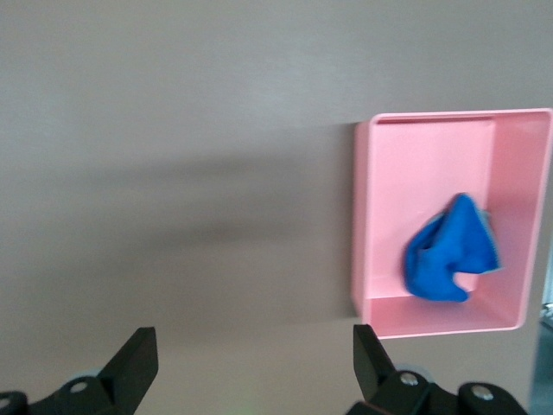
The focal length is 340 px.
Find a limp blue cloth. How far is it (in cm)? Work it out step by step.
Pixel: (455, 242)
Endpoints: (413, 294), (486, 223)
Apparent size = √((486 − 413)² + (294 − 223)²) = 102 px
Physical size ≈ 16.3 cm
Depth = focal length × physical size ÷ apparent size = 340 × 16.3 ÷ 102 = 54.3 cm
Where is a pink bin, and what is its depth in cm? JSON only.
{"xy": [417, 160], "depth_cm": 52.8}
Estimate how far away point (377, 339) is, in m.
0.134
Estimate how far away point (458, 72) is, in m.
0.501
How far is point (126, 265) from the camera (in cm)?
54.6
